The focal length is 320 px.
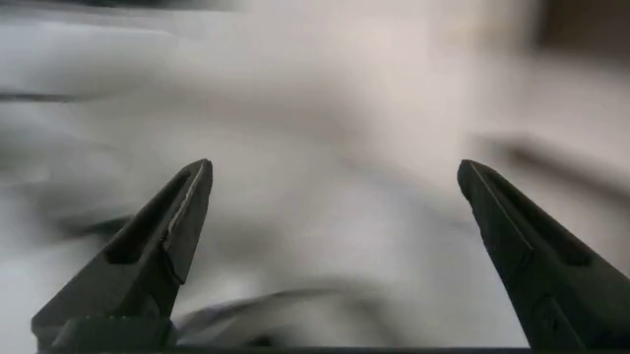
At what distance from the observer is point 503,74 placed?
552 mm
